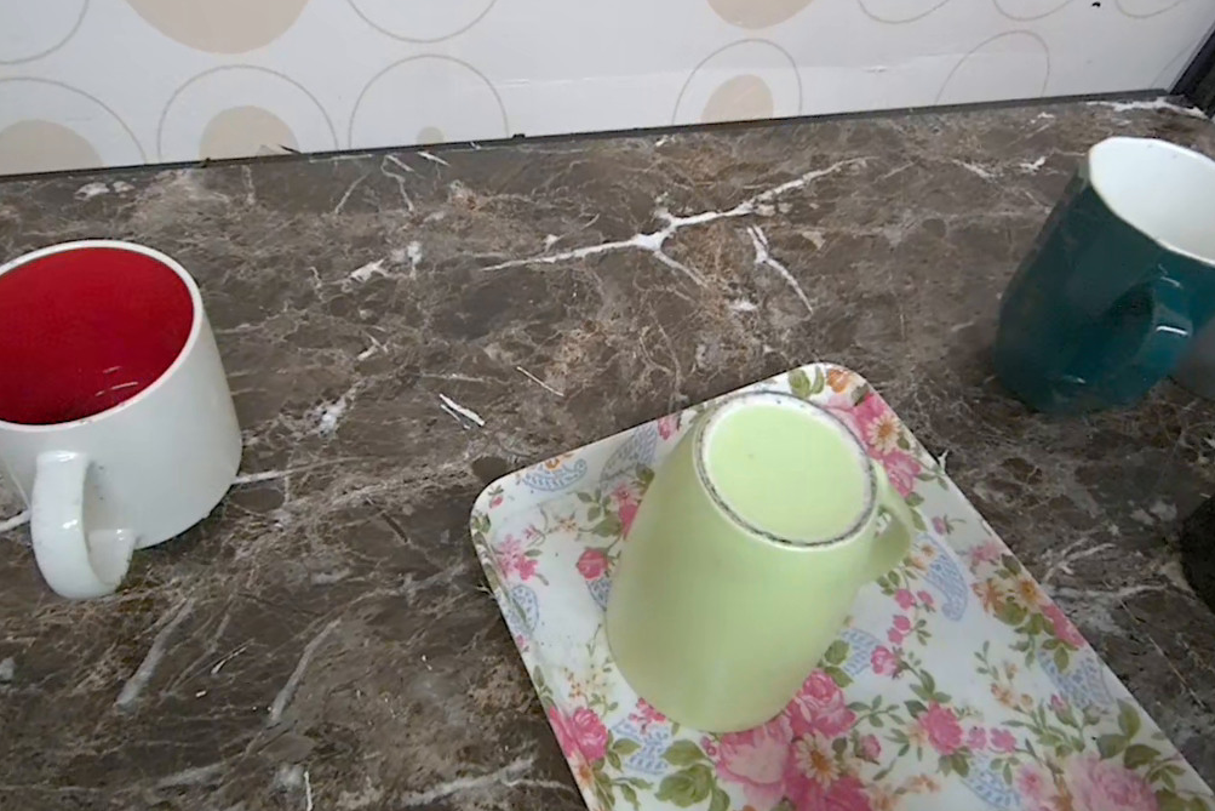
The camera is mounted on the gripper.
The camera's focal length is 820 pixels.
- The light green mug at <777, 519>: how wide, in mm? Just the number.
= 73
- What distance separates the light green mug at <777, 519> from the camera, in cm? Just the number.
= 23.9
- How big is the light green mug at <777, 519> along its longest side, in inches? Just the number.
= 4.6
